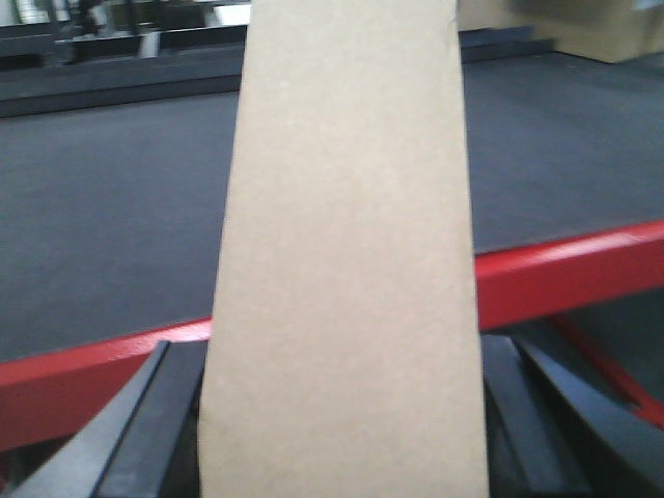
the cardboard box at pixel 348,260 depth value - 8.6 cm
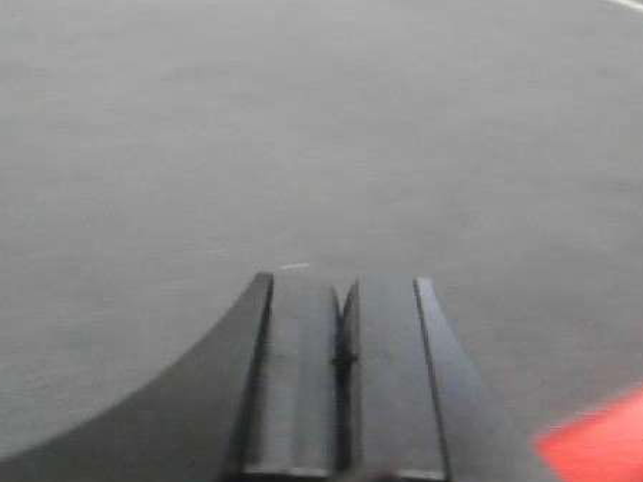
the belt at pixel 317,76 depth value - 60.3 cm
